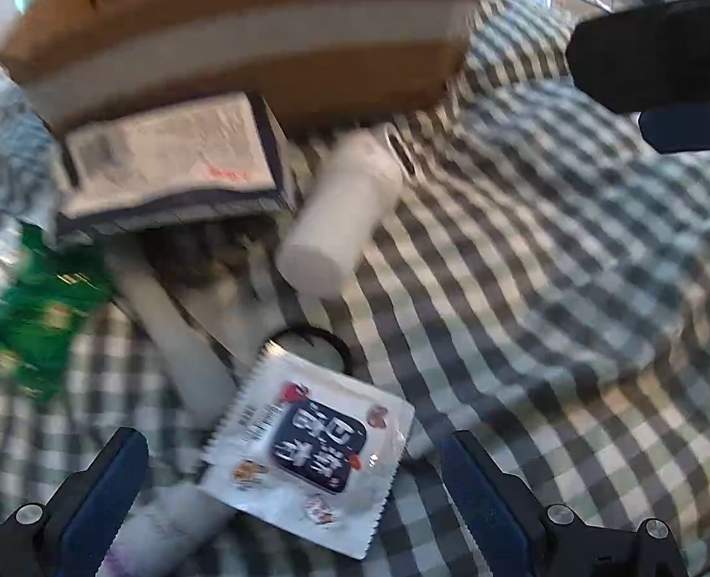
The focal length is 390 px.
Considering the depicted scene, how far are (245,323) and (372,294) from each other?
0.058 m

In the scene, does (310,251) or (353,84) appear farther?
(353,84)

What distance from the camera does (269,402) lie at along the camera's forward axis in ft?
0.440

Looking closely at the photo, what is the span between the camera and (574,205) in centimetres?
19.8

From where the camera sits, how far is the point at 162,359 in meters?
0.159

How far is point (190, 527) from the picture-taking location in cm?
10.7

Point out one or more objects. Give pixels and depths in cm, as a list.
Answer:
- cardboard box (245, 34): 16.5 cm
- white bottle (340, 220): 17.0 cm
- flat box (174, 162): 15.8 cm
- white snack packet (311, 453): 12.7 cm
- green wrapper (37, 308): 14.6 cm
- white tube (165, 533): 10.4 cm

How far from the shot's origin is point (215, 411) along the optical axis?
14.3 centimetres

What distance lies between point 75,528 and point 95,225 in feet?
0.417

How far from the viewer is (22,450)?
0.121 m

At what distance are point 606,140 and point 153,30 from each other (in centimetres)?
25.7

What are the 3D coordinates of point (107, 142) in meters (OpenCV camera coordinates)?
(-0.120, -0.077, 0.160)

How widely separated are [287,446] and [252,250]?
10.0 centimetres

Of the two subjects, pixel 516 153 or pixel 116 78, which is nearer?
pixel 116 78

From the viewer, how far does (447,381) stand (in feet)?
0.501

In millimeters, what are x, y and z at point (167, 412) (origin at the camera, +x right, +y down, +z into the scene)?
(-78, 52, 146)

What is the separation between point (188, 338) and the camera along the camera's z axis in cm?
16.3
